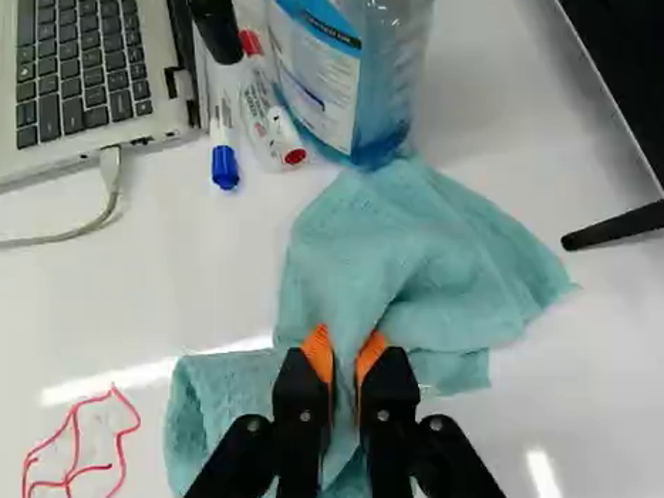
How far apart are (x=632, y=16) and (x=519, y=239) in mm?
135

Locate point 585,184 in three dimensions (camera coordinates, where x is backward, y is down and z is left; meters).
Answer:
(-0.239, -0.045, -0.178)

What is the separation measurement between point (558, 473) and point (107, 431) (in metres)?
0.27

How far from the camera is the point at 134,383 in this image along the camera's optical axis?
0.21 meters

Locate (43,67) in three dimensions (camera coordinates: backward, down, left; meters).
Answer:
(-0.277, -0.140, 0.224)

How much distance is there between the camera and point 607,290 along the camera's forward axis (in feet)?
0.69

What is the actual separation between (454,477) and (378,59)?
17.2cm

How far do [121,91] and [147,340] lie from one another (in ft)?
0.61

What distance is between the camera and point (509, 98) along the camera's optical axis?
26.6 centimetres

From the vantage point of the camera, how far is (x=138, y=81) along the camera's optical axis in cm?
26.7

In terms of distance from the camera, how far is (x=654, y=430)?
18.2 centimetres

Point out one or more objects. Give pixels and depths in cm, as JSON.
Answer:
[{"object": "white glossy tabletop", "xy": [213, 268], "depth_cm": 23.0}]

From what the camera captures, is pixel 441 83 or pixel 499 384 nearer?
pixel 499 384

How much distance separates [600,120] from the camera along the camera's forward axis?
25.6cm

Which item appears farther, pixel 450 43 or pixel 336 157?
pixel 450 43

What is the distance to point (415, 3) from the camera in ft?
0.50

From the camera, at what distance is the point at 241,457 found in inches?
4.15

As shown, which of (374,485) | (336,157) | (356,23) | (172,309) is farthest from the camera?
(336,157)
